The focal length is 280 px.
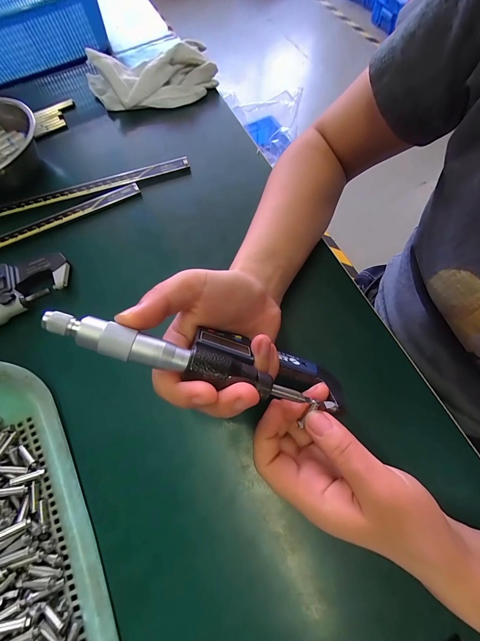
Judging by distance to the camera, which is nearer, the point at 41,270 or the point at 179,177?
the point at 41,270

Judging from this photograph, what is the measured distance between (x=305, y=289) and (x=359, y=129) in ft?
0.501

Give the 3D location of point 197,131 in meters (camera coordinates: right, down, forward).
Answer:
(-0.055, -0.247, 0.367)

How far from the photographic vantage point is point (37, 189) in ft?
1.190

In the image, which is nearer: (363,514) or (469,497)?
(363,514)

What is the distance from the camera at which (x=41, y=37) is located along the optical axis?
366mm

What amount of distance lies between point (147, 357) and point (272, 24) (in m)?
2.382

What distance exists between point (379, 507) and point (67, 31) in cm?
61.1

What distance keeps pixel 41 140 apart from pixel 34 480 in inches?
15.63

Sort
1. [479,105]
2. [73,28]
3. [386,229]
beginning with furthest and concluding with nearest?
1. [386,229]
2. [73,28]
3. [479,105]

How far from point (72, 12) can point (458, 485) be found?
647mm

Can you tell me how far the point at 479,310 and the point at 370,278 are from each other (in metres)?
0.235

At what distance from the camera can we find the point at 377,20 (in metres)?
1.521

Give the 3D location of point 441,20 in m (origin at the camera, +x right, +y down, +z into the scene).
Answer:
(0.115, -0.170, 0.159)

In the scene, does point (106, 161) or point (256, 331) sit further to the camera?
point (106, 161)

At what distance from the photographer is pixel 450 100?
0.590 ft

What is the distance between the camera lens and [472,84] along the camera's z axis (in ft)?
0.536

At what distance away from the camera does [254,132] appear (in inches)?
40.06

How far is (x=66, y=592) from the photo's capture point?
0.635 ft

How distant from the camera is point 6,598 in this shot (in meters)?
0.180

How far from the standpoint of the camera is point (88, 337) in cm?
14.5

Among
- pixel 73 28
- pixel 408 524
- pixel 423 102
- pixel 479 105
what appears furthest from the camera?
pixel 73 28

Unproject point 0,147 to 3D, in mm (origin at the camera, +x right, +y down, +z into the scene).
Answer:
(-274, -198, 321)
